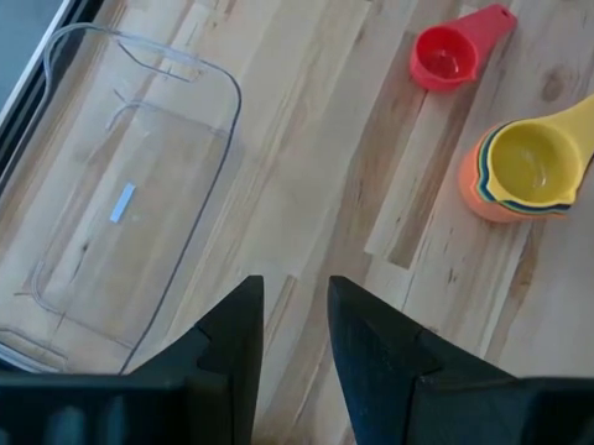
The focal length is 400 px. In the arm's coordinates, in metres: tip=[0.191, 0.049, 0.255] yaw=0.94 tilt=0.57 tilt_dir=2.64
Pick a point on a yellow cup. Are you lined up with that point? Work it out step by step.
Yellow cup: pixel (531, 158)
Spot straight below the gripper: (301, 308)
Offset right in the image ~ 0.196 m
Offset up in the image ~ 0.122 m
Image right, in the arm's axes = (cos(yaw), sin(yaw)) = (cos(0.94), sin(0.94)) = (0.590, 0.808)
Image up, in the arm's axes = (-sin(yaw), cos(yaw)) = (-0.808, 0.590)
Move = offset right * image right + offset up * image up = 0.196 * (0.590, 0.808) + 0.122 * (-0.808, 0.590) = (0.017, 0.230) m
Target = tip + move = (0.191, 0.049) + (0.017, 0.230) = (0.208, 0.279) m
Length of the move = sqrt(0.017**2 + 0.230**2) = 0.231 m
Lined up (within 0.02 m)? 0.231 >= 0.02, so no
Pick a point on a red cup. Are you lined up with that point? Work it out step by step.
Red cup: pixel (454, 45)
Spot straight below the gripper: (301, 308)
Offset right in the image ~ 0.155 m
Offset up in the image ~ 0.249 m
Image right, in the arm's axes = (cos(yaw), sin(yaw)) = (cos(0.94), sin(0.94)) = (0.590, 0.808)
Image up, in the arm's axes = (-sin(yaw), cos(yaw)) = (-0.808, 0.590)
Move = offset right * image right + offset up * image up = 0.155 * (0.590, 0.808) + 0.249 * (-0.808, 0.590) = (-0.110, 0.272) m
Target = tip + move = (0.191, 0.049) + (-0.110, 0.272) = (0.081, 0.321) m
Length of the move = sqrt((-0.110)**2 + 0.272**2) = 0.293 m
Lined up (within 0.02 m)? 0.293 >= 0.02, so no
